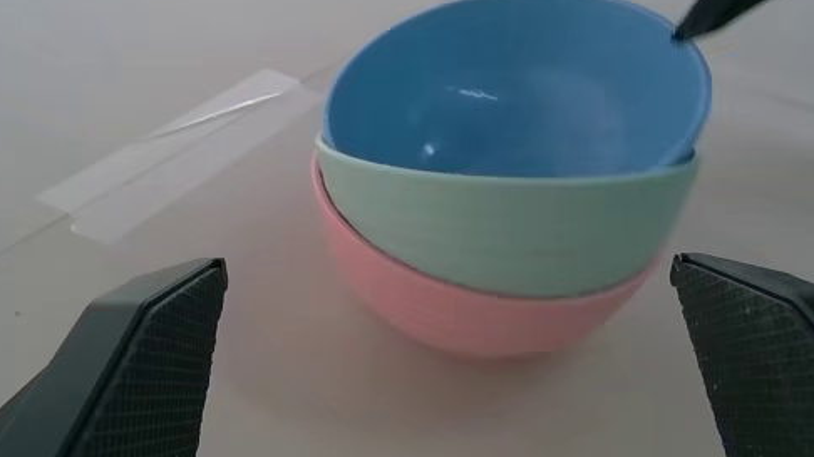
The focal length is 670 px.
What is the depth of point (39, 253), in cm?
29.4
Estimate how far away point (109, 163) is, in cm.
35.3
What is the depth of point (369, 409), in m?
0.235
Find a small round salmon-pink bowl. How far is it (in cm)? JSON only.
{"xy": [466, 307], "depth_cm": 20.4}
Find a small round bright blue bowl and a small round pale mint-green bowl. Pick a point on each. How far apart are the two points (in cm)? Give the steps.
Small round bright blue bowl: at (516, 92), depth ≈ 28.6 cm
Small round pale mint-green bowl: at (516, 223), depth ≈ 18.3 cm
Offset across the image ≈ 5.9 cm
Depth offset = 28.6 - 18.3 = 10.3 cm
Straight-line distance = √(offset across the image² + depth offset²) = √(5.9² + 10.3²) = 11.9 cm
